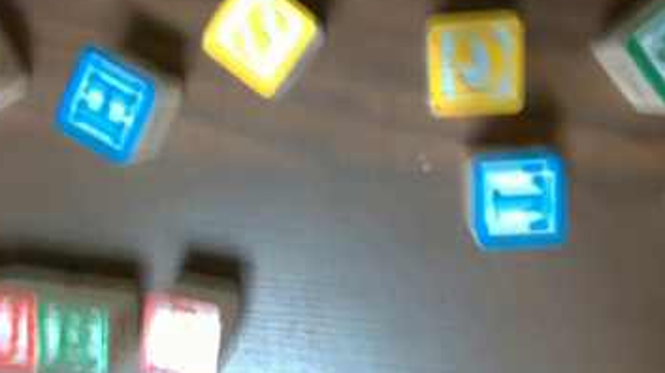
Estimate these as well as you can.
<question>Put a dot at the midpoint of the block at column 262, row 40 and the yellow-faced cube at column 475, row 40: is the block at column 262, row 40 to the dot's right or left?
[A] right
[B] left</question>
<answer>[B] left</answer>
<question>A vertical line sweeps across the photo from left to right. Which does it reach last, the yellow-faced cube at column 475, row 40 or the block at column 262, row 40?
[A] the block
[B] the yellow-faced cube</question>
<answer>[B] the yellow-faced cube</answer>
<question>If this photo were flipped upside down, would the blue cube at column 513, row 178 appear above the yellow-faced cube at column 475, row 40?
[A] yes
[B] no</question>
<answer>[A] yes</answer>
